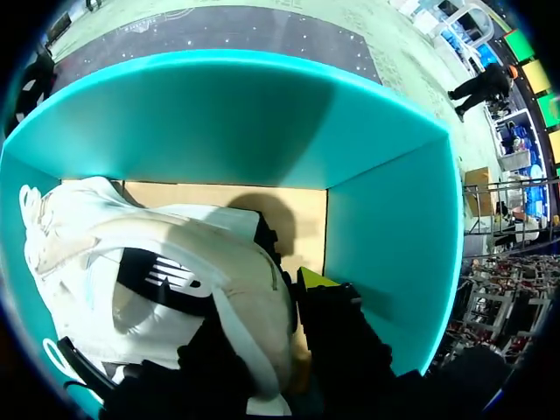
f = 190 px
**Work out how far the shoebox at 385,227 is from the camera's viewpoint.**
9.8 centimetres

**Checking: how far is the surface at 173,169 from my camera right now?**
11.4 centimetres

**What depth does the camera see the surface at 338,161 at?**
10.3 centimetres

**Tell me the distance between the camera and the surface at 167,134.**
6.8 centimetres

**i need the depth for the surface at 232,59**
3.6 centimetres

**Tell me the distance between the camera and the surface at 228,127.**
6.9 centimetres

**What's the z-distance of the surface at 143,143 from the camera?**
7.3 centimetres

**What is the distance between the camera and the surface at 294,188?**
17.4 centimetres

